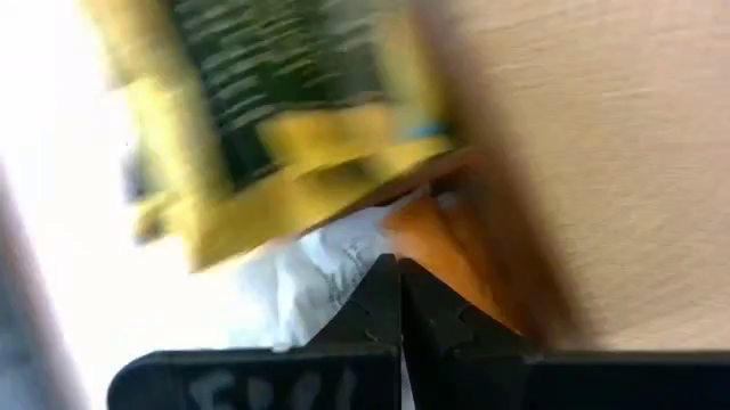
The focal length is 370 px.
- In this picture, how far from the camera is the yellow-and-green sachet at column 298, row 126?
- 99 millimeters
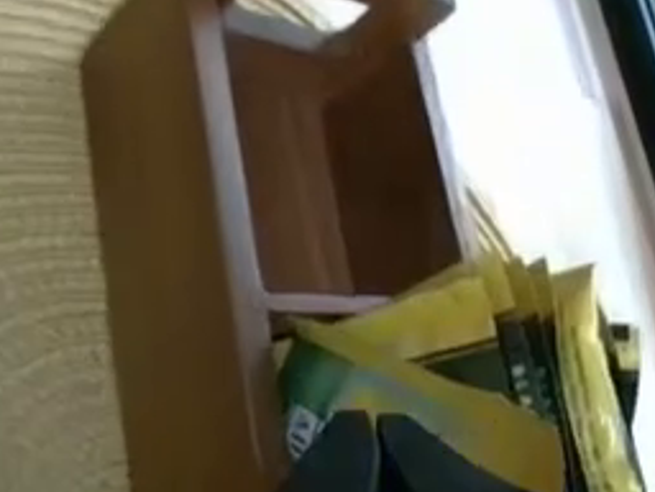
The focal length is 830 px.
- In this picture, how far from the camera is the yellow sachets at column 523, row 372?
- 133 millimeters
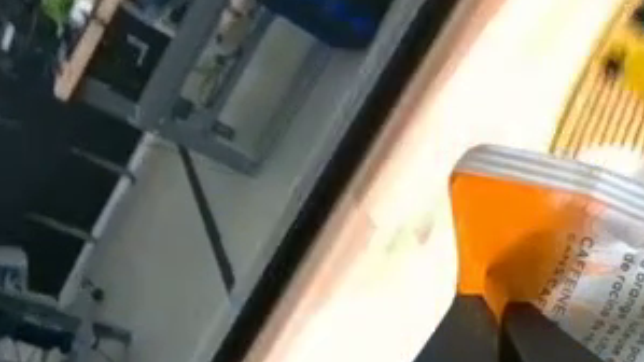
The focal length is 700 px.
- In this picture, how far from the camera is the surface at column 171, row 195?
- 3991 millimeters
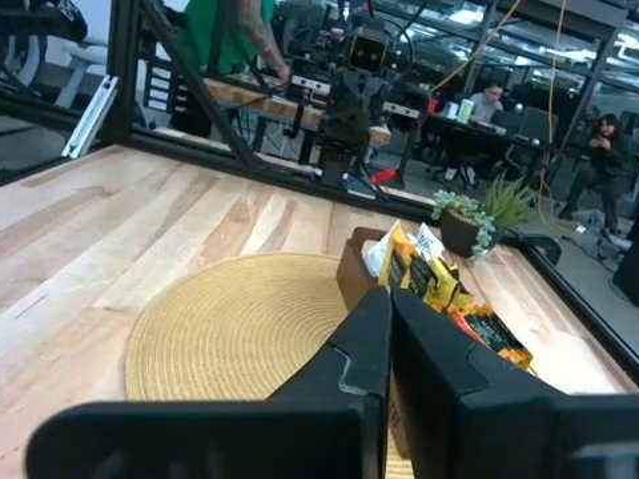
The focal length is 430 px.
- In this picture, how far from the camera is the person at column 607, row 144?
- 3340 millimeters
